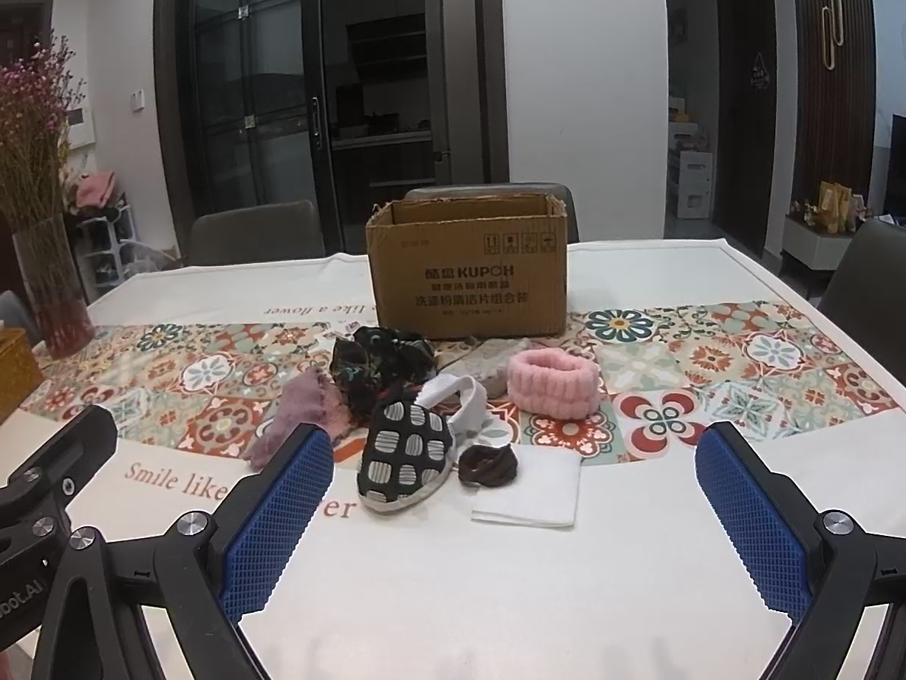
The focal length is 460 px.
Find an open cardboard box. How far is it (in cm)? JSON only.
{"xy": [465, 270], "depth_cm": 52.3}
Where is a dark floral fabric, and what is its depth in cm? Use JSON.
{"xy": [380, 359], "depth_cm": 47.0}
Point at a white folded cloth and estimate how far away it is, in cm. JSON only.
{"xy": [533, 488], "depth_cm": 33.9}
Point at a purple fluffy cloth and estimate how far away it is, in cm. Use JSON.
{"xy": [299, 411], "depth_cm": 39.5}
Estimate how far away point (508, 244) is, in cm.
51.2
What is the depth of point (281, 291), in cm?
74.3
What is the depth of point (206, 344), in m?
0.567
